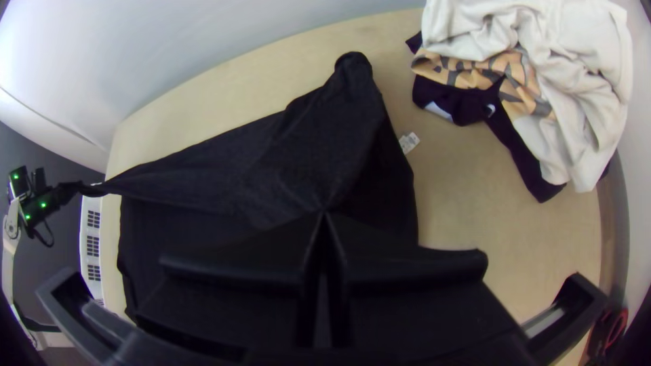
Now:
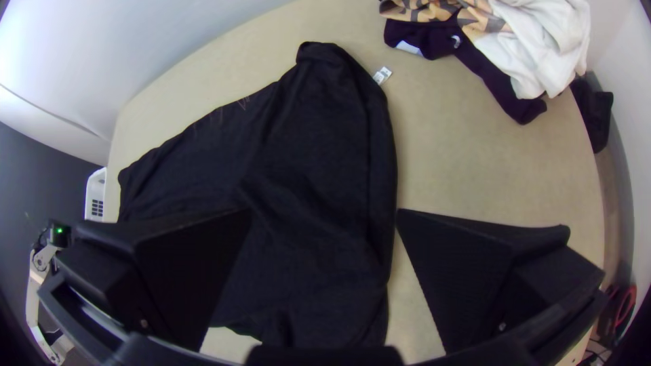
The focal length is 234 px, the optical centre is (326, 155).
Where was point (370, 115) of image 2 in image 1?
[394, 193]
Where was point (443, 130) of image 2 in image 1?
[466, 209]
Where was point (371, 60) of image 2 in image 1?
[396, 120]
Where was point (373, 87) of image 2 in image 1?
[399, 159]
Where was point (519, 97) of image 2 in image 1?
[544, 179]
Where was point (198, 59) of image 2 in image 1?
[202, 85]
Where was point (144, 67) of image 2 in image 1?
[144, 84]
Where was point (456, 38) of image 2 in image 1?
[491, 107]
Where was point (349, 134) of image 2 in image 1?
[370, 211]
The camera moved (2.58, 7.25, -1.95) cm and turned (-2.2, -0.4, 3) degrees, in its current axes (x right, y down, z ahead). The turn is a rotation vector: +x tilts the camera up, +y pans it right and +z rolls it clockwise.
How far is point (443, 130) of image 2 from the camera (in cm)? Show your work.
Match in image 1: (466, 209)
Lens distortion: too large to triangulate
Depth by eye ~ 24.3 cm
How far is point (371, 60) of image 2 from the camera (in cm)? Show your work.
Match in image 1: (396, 120)
Lens distortion: too large to triangulate
Depth by eye ~ 30.1 cm
